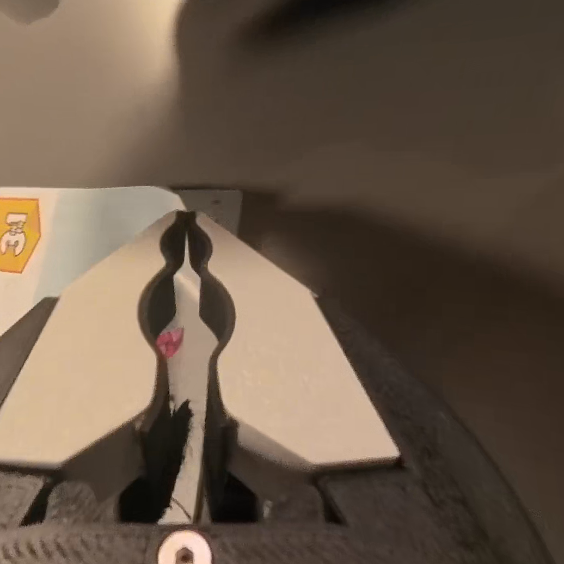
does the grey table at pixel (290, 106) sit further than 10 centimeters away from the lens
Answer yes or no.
Yes
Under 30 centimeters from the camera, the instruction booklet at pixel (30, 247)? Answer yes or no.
Yes
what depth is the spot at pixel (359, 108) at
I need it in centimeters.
About 17.1 centimeters
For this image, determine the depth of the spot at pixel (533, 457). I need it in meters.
About 0.143 meters
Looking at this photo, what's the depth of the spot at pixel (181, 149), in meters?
About 0.180 meters
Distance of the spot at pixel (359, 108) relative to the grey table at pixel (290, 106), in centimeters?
About 2.6 centimeters
